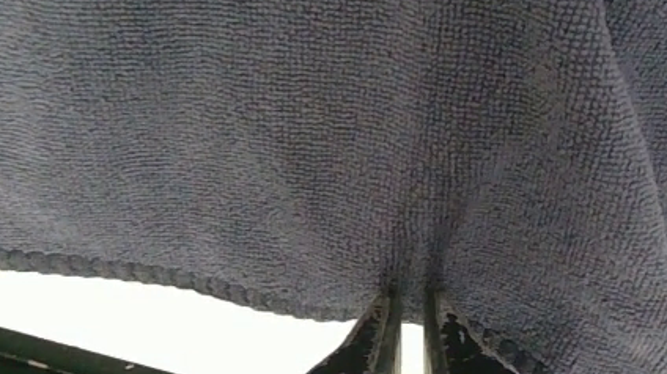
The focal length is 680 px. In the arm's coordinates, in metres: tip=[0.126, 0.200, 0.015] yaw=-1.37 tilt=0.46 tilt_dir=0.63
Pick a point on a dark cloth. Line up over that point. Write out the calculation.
Dark cloth: at (214, 55)
Spot straight below the gripper: (415, 301)
Gap right in the picture ≈ -0.038 m
Gap up in the picture ≈ 0.055 m
Picture right, in the arm's axes = (cos(yaw), sin(yaw)) = (cos(-1.37), sin(-1.37)) = (0.199, -0.980)
Picture up, in the arm's axes = (-sin(yaw), cos(yaw)) = (0.980, 0.199)
Move = gap right × picture right + gap up × picture up = -0.038 × (0.199, -0.980) + 0.055 × (0.980, 0.199) = (0.046, 0.048) m
Goal = tip + move = (0.126, 0.200) + (0.046, 0.048) = (0.172, 0.248) m
Distance to move = √(0.046² + 0.048²) = 0.066 m
Lined up to begin with (within 0.02 m)? 0.066 ≥ 0.02, so no
